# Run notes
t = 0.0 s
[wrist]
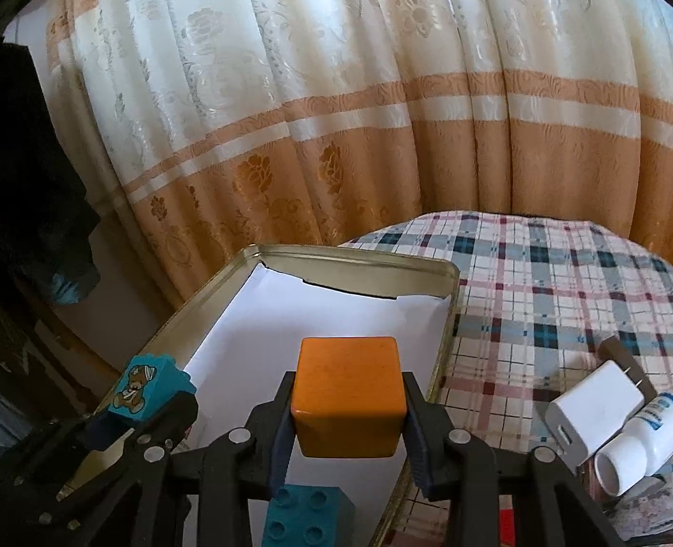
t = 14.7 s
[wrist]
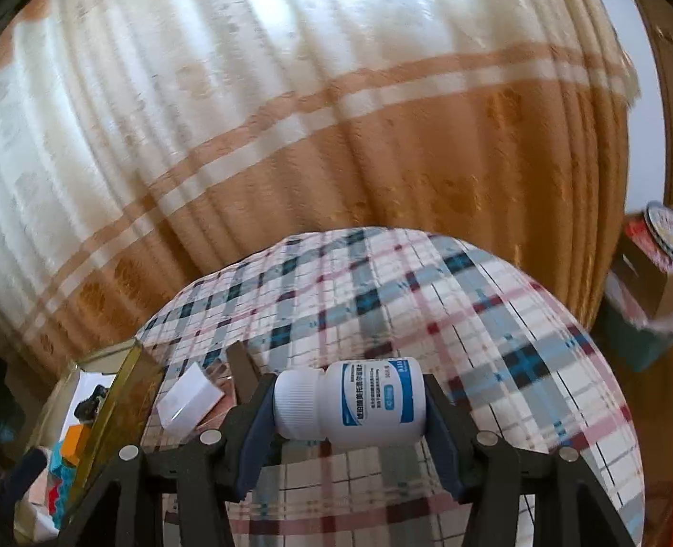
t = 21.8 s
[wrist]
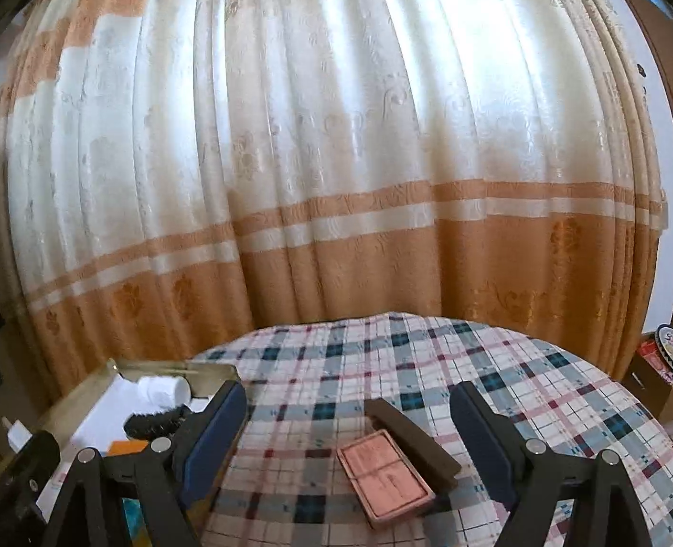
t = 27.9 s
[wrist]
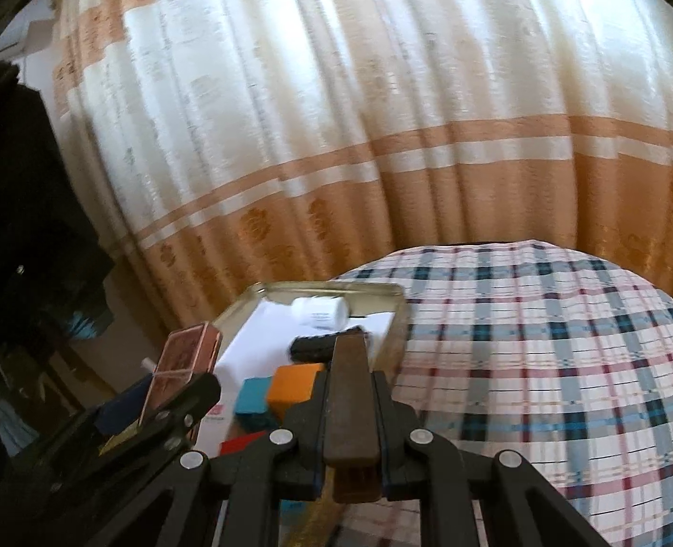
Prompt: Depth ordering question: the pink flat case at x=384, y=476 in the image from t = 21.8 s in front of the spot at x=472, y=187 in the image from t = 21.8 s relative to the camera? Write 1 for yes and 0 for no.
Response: 1

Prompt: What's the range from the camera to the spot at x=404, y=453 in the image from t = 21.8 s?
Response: Around 17.0 centimetres.

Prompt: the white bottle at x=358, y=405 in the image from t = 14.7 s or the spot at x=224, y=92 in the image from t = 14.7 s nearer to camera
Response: Closer: the white bottle at x=358, y=405 in the image from t = 14.7 s

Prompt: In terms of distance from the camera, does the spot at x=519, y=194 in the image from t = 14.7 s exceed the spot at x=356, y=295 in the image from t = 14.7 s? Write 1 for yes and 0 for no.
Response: 1

